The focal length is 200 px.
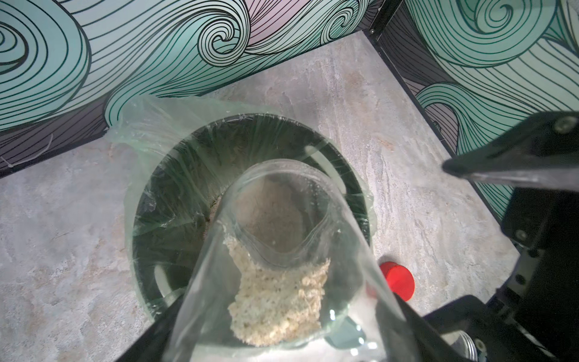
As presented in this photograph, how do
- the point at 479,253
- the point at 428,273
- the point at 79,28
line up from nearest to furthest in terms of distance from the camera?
the point at 79,28 < the point at 428,273 < the point at 479,253

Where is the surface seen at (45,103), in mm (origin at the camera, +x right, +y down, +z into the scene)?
(-394, -126, 331)

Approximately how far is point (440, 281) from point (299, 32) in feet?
2.066

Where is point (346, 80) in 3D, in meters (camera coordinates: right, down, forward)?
(0.161, -0.258, 0.536)

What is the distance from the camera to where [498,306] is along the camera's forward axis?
0.149 metres

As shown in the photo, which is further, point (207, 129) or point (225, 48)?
point (225, 48)

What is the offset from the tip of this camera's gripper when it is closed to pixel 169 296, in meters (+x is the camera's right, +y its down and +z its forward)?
(-0.093, 0.033, 0.066)

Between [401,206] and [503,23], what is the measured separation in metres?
0.398

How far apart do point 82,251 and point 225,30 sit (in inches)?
18.09

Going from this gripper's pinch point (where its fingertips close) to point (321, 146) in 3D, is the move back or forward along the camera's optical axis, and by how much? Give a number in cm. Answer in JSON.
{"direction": "forward", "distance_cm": 11.6}

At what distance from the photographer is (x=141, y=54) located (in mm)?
351

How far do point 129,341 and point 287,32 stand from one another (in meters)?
0.649

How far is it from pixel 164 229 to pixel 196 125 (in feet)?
0.308

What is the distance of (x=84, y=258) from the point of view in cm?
35.4

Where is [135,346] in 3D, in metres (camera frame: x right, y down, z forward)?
(-0.048, 0.048, 0.065)

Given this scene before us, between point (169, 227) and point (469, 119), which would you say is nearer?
point (169, 227)

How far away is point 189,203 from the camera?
0.735 feet

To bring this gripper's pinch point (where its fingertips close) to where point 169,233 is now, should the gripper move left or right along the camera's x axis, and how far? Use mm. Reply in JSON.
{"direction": "left", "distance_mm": 109}

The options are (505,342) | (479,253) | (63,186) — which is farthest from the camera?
(479,253)

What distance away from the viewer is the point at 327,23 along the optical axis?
51.0 centimetres

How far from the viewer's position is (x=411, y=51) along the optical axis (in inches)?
22.29

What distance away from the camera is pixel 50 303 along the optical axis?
13.08 inches

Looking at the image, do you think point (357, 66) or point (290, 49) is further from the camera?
point (357, 66)

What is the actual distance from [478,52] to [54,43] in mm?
784

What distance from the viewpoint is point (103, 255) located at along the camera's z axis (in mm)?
360

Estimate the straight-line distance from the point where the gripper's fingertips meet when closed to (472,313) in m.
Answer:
0.147

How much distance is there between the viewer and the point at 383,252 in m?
0.445
